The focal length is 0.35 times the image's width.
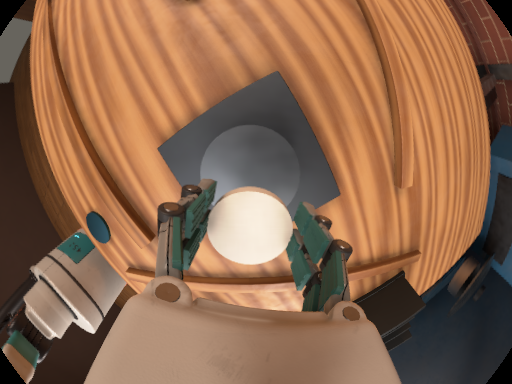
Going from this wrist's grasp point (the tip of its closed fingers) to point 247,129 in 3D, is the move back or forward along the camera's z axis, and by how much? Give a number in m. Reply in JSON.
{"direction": "forward", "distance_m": 0.063}

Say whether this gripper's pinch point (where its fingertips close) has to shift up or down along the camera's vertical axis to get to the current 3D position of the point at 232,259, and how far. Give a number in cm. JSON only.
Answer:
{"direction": "down", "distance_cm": 3.9}

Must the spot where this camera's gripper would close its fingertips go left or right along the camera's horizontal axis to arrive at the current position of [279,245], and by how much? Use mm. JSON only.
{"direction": "right", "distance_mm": 24}

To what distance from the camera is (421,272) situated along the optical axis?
1.290 ft

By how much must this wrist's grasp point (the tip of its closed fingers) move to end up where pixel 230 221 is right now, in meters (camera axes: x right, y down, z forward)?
(-0.019, -0.001, 0.005)

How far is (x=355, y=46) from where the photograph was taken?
207 millimetres

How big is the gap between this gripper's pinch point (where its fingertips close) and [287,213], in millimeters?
30

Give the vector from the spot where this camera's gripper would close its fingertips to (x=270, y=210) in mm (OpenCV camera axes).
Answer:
(15, -11, 2)

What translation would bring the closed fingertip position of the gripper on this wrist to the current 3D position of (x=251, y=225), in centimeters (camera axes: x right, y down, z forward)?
(-0.1, 0.2, 0.6)

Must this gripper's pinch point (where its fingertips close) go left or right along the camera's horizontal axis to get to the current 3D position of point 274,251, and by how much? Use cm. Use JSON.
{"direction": "right", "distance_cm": 2.0}

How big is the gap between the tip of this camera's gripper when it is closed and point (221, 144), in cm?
11.7

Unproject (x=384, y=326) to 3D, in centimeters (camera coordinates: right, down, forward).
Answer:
(32.2, 33.8, 28.0)

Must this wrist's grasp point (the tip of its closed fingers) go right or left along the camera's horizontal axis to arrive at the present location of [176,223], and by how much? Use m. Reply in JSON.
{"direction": "left", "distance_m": 0.035}

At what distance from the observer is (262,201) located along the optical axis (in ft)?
0.477

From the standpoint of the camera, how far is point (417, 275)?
396 mm

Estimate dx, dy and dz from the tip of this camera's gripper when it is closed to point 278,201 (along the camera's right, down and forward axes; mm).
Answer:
(21, -19, -1)

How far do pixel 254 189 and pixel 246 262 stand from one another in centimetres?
7.4

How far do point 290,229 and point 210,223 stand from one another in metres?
0.070

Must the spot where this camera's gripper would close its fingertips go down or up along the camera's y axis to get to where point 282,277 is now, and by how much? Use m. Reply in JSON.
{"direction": "down", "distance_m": 0.156}

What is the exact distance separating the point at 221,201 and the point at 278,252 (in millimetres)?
72
